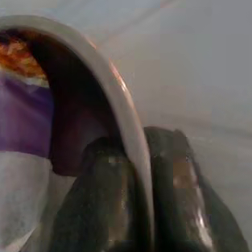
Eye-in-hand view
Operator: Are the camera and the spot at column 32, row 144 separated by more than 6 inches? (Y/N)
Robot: N.
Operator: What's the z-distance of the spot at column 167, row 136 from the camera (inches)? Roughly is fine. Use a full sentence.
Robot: The spot at column 167, row 136 lies at roughly 3 inches from the camera.
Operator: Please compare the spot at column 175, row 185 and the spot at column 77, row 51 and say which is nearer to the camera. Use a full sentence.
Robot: Out of the spot at column 175, row 185 and the spot at column 77, row 51, closest to the camera is the spot at column 175, row 185.
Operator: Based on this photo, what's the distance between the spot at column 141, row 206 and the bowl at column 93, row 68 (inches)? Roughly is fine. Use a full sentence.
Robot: A string stretched from the spot at column 141, row 206 to the bowl at column 93, row 68 would measure 2 inches.
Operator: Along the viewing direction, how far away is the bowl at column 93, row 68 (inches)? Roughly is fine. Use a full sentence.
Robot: Looking through the camera, the bowl at column 93, row 68 is about 4 inches away.
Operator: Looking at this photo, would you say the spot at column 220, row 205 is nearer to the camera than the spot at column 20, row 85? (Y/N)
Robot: Y.
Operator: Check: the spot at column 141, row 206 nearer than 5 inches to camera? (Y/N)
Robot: Y.
